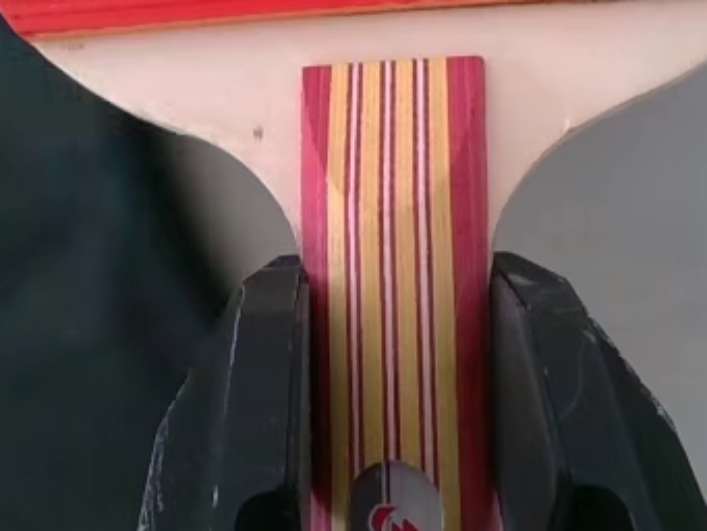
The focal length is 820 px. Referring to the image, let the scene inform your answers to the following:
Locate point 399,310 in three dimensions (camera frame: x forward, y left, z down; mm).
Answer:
(110, -6, 6)

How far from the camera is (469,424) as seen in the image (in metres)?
0.112

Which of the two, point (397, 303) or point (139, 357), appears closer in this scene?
point (397, 303)

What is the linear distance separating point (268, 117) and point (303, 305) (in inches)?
1.16

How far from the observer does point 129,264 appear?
17.8 cm

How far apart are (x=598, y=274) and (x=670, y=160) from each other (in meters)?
0.028

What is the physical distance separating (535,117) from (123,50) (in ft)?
0.201

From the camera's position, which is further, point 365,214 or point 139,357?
point 139,357

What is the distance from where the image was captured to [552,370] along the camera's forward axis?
91 millimetres

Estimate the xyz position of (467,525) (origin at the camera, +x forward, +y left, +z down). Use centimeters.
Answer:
(11.1, -1.5, 3.5)

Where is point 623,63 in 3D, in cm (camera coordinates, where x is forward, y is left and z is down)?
(11.1, -3.7, -2.8)

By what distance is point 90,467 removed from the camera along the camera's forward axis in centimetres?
17.0

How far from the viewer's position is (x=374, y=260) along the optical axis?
110mm

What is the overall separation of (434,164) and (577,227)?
0.229 ft

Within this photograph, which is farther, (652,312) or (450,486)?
(652,312)

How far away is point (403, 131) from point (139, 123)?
95 millimetres

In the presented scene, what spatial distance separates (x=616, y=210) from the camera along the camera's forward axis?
6.60 inches

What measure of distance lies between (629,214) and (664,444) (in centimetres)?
9.3

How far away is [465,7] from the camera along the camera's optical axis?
0.371 ft

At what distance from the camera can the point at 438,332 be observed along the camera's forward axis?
11.0 cm

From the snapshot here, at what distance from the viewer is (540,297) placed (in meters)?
0.103
